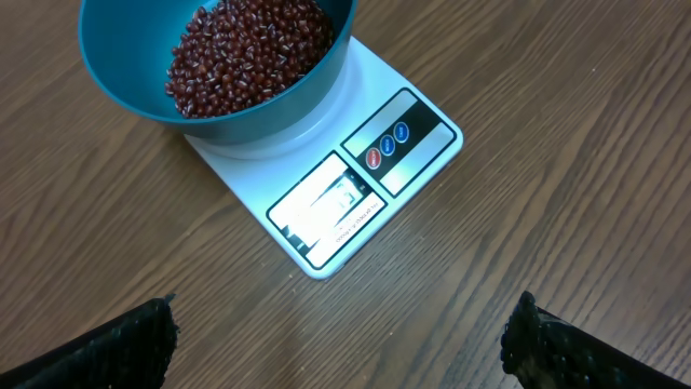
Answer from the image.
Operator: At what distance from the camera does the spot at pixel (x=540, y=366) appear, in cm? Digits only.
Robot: 8.3
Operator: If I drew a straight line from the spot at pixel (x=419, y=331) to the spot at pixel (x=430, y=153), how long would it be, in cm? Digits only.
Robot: 12.3
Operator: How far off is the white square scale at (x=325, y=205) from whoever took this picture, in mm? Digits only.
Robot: 246
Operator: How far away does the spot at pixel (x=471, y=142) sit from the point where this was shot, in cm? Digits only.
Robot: 26.9
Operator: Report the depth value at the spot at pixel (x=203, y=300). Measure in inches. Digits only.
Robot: 9.9
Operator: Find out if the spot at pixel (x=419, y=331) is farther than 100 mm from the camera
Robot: yes
